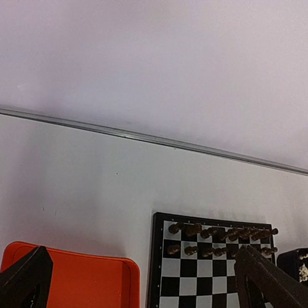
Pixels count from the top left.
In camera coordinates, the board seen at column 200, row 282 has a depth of 12.6 inches.
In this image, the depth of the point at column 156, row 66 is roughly 13.4 inches.
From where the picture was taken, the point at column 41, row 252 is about 3.4 inches away.
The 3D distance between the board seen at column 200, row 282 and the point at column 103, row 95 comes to 14.8 inches.
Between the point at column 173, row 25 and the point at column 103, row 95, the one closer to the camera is the point at column 173, row 25.
